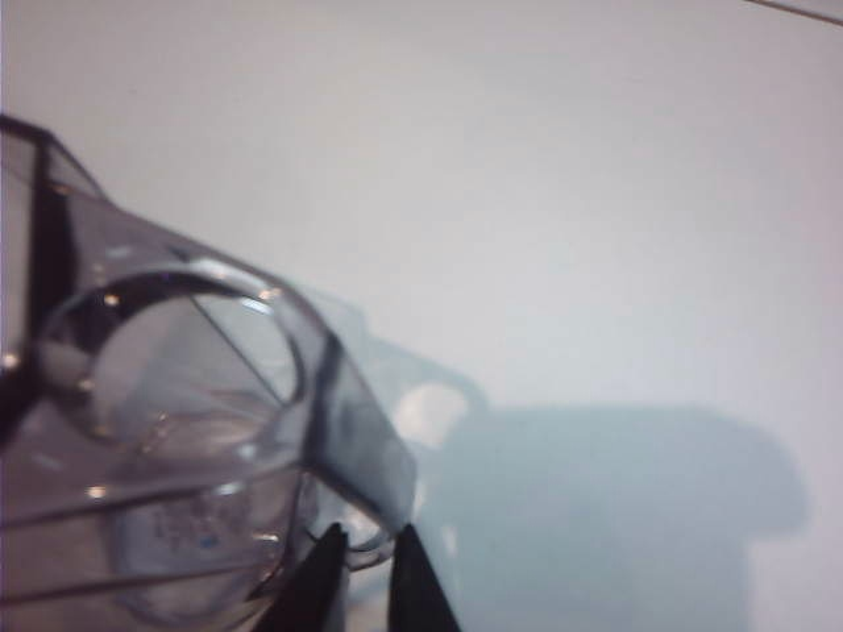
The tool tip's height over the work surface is 5.0 centimetres.
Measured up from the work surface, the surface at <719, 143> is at 0.0 centimetres.
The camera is 14.7 centimetres above the work surface.
